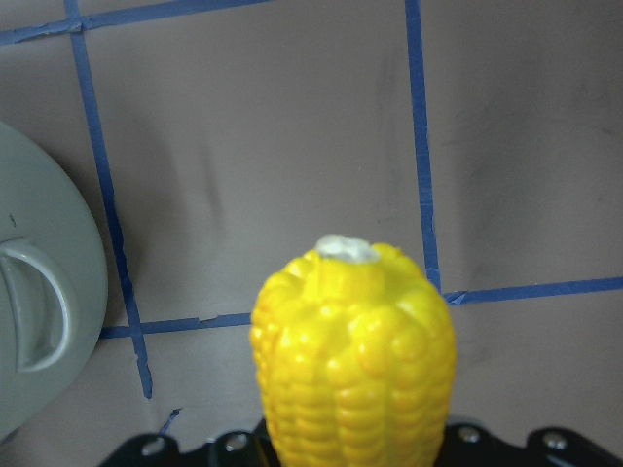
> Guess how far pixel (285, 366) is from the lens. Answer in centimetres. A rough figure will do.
9 cm
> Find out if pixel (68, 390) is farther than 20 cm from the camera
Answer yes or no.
yes
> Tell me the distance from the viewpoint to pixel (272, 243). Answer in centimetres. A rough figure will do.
35 cm
